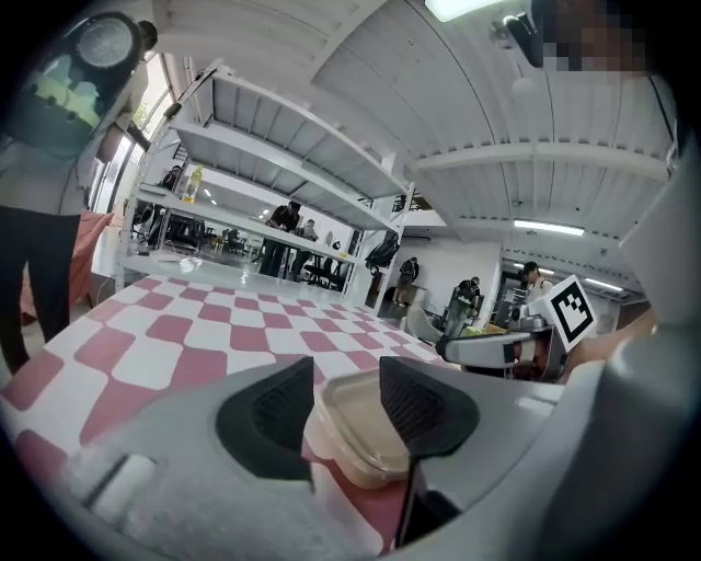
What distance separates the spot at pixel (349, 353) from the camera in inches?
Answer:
roughly 13.2 inches
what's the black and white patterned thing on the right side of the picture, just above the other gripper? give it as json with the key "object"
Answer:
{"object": "square fiducial marker"}
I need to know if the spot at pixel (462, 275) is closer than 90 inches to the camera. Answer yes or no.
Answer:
no
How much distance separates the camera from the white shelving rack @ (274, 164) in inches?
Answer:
roughly 35.5 inches
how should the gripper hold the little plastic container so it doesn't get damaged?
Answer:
squeeze it gently by its sides and keep it level so the thin plastic doesn't get crushed.
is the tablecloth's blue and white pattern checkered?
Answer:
it's checkered, but pinkish red and white, not blue
